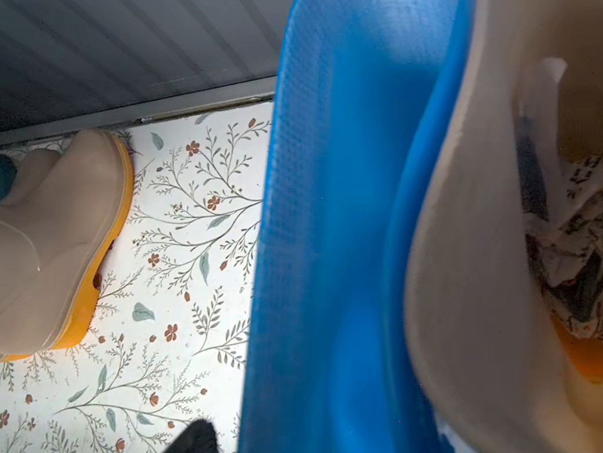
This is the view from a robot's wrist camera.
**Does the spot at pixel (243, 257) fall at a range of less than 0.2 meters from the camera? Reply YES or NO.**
NO

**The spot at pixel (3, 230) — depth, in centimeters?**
40.1

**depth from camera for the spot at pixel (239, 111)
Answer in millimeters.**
460

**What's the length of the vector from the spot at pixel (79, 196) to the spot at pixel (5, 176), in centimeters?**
17.5

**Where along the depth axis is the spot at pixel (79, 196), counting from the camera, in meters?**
0.466

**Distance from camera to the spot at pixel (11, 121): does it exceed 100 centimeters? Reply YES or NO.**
NO

